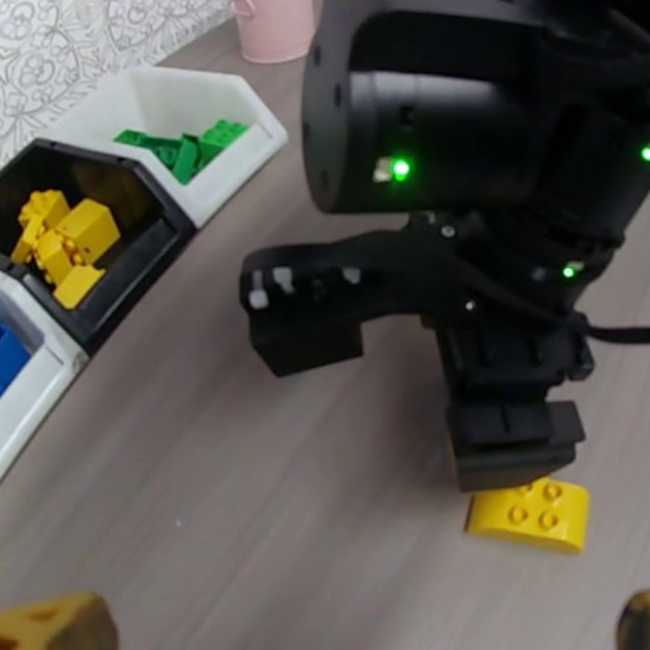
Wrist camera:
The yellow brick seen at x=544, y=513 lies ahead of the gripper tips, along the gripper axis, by 0.15 m.
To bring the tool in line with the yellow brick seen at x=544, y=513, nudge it right.
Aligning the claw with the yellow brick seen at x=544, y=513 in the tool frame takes 0.09 m right and 0.11 m down.
